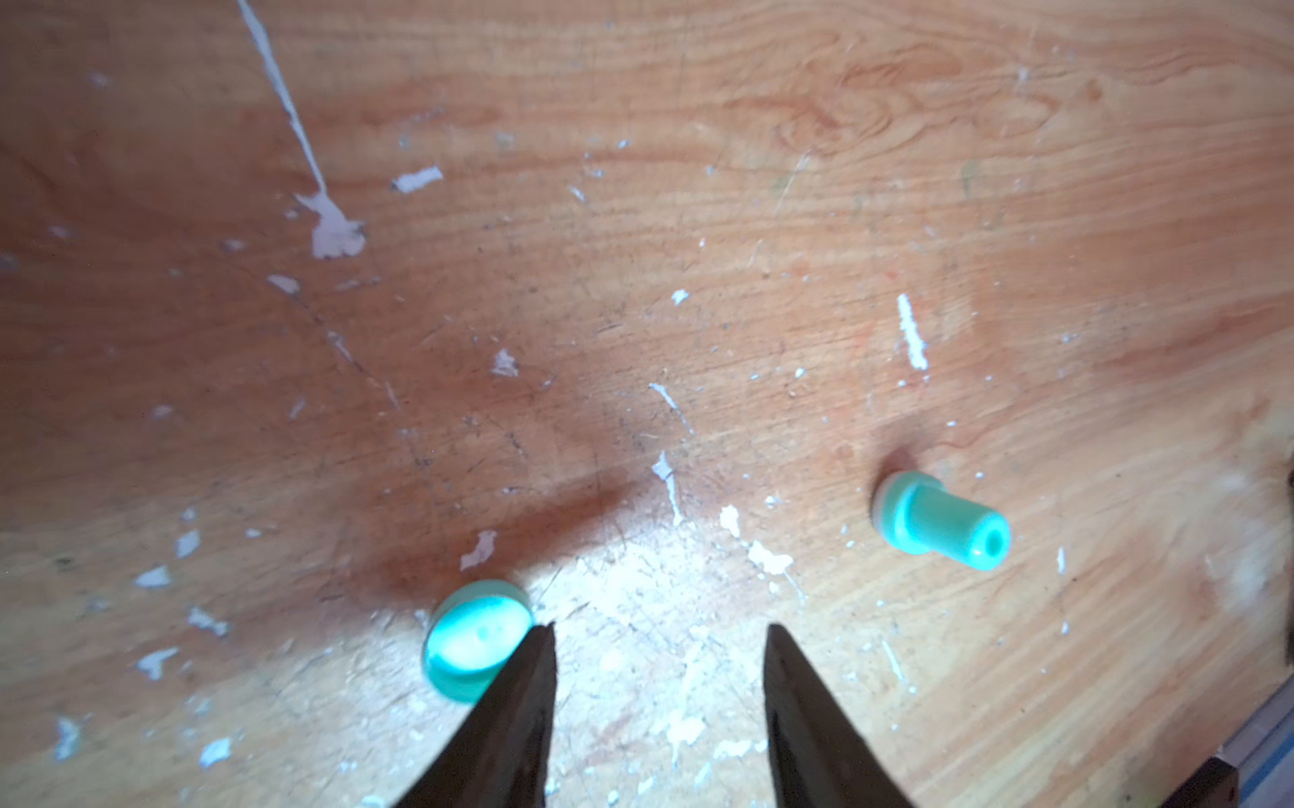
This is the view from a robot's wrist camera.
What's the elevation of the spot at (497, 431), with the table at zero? 0.0 cm
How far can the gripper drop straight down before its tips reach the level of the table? 3.6 cm
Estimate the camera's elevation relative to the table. 11.9 cm
